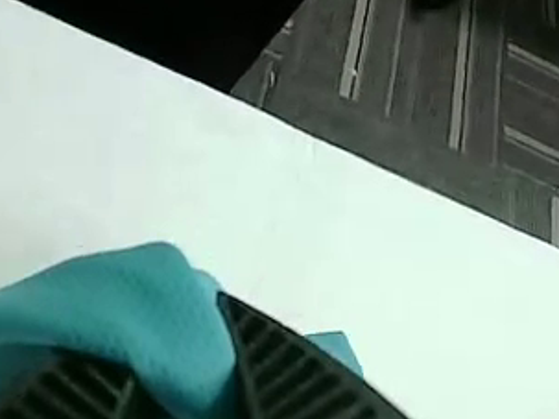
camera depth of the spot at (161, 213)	41.9 cm
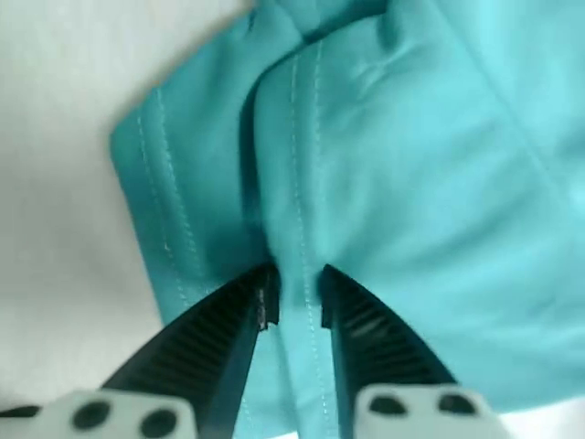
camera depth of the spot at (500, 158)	12.5 cm
